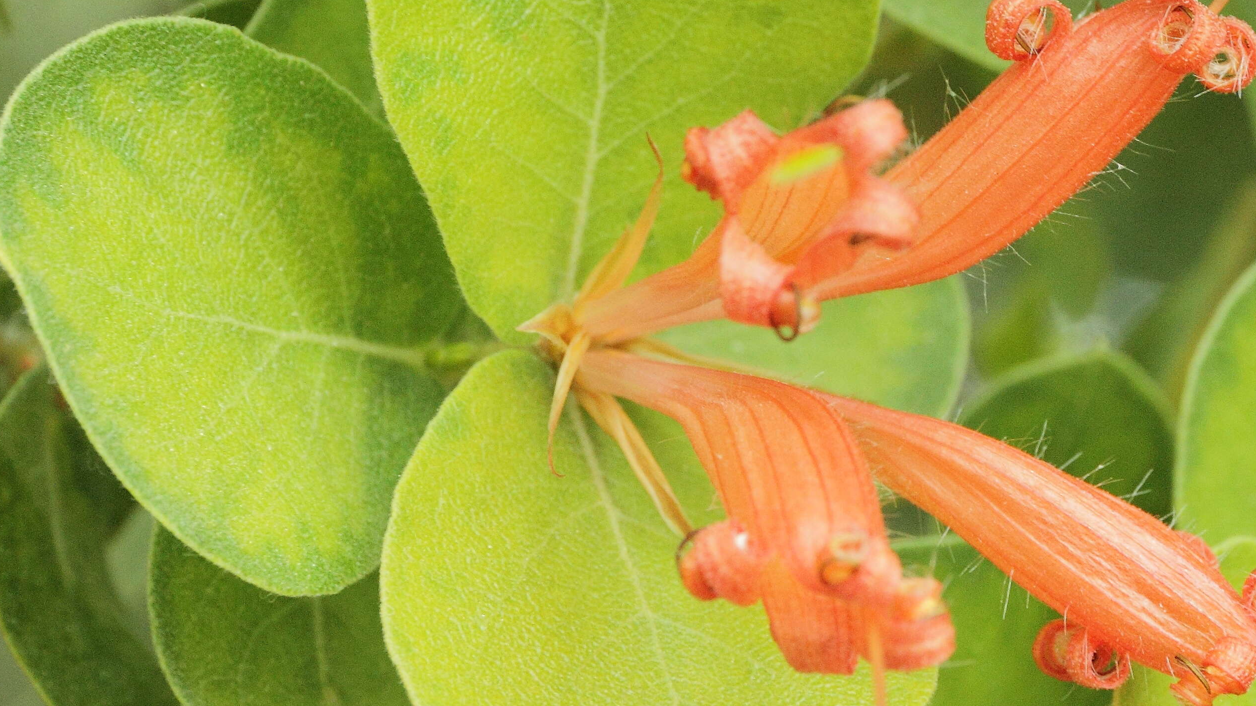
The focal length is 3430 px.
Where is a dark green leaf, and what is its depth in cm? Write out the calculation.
Pixel: (229, 288)
Opposite edges: (105, 30), (358, 576)
Apparent size = sqrt((358 - 105)^2 + (576 - 30)^2) = 602 px
Real size ≈ 2.7 cm
Depth = focal length * real size / apparent size = 3430 * 2.7 / 602 = 15.4 cm
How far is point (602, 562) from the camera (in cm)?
15.7
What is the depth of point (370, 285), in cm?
16.0
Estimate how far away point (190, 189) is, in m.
0.152
